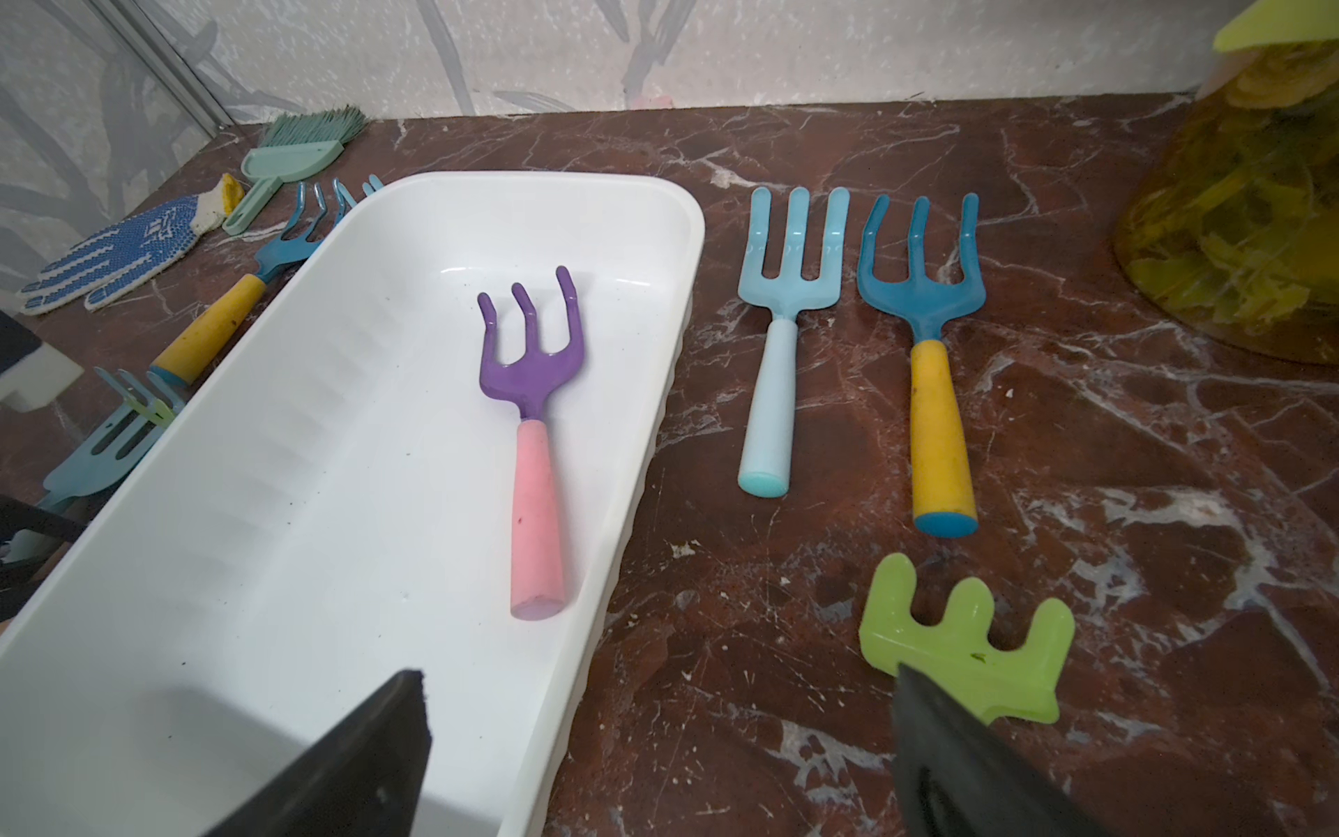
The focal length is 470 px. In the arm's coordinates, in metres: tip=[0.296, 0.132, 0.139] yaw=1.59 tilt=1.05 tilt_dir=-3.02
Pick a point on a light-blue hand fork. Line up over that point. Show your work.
Light-blue hand fork: at (792, 294)
Where the gripper would land: (709, 723)
Offset right in the picture ≈ 0.067 m
Offset up in the picture ≈ 0.222 m
Picture right, in the arm's axes = (cos(yaw), sin(yaw)) = (cos(1.59), sin(1.59)) = (-0.019, 1.000)
Picture up, in the arm's axes = (-sin(yaw), cos(yaw)) = (-1.000, -0.019)
Move = offset right × picture right + offset up × picture up = 0.067 × (-0.019, 1.000) + 0.222 × (-1.000, -0.019) = (-0.223, 0.063) m
Goal = tip + move = (0.296, 0.132) + (-0.223, 0.063) = (0.073, 0.195) m
Distance to move = √((-0.223)² + 0.063²) = 0.232 m
Lined up to begin with (within 0.02 m)? 0.232 ≥ 0.02, so no
